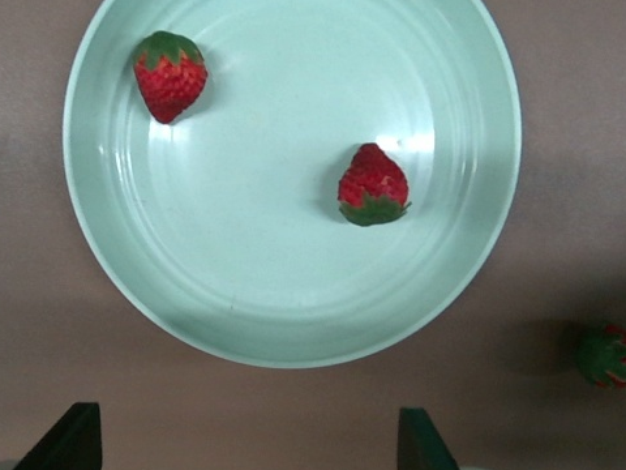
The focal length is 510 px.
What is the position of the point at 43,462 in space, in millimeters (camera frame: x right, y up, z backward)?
(-62, -53, -111)

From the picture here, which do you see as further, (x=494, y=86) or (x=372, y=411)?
(x=372, y=411)

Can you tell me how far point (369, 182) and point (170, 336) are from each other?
127 mm

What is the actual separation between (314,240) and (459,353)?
10.0 cm

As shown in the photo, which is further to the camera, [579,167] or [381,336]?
[579,167]

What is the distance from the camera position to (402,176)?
0.22 metres

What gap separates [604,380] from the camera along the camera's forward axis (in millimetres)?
258

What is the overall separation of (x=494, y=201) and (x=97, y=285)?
19.4 centimetres

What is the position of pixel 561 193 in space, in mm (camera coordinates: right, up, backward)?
(124, 21, -261)

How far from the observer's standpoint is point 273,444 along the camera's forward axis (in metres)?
0.27

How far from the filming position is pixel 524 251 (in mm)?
264

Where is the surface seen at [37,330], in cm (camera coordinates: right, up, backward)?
(-14.0, -4.9, -24.6)

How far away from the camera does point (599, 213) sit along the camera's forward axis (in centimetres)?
26.5

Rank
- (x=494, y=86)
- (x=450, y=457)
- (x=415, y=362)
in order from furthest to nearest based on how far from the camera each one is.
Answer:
(x=415, y=362) > (x=494, y=86) > (x=450, y=457)

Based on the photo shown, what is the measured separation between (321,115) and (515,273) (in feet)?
0.42

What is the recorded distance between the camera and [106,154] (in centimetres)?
22.1

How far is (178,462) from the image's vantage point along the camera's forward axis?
0.27 meters

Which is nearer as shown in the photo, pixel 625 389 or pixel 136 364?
pixel 136 364

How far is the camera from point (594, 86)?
25.4cm

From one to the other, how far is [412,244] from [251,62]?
115mm

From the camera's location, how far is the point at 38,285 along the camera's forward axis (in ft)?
0.80

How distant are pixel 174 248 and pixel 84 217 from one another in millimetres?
43

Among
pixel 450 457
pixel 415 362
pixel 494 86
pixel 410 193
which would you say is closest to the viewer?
pixel 450 457
